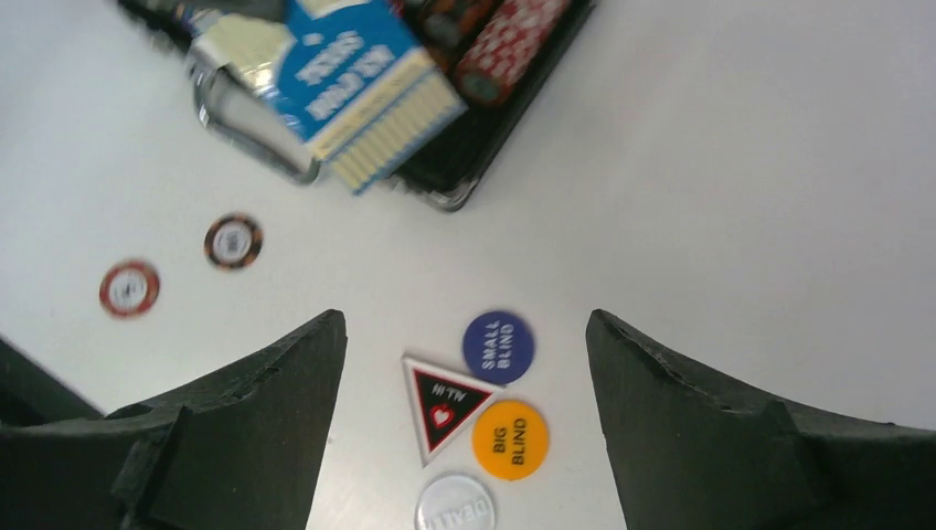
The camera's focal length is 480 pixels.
* **the red chip at pixel (128, 293) horizontal offset from tool tip:** Left 23.6 cm.
* **side offset the orange Big Blind button at pixel (511, 433):** Right 2.7 cm.
